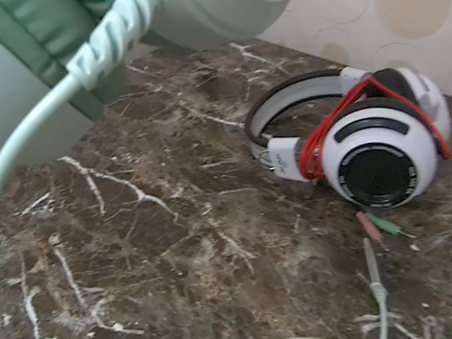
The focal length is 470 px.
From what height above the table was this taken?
32.6 centimetres

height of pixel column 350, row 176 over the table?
4.7 centimetres

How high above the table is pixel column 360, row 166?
5.9 centimetres

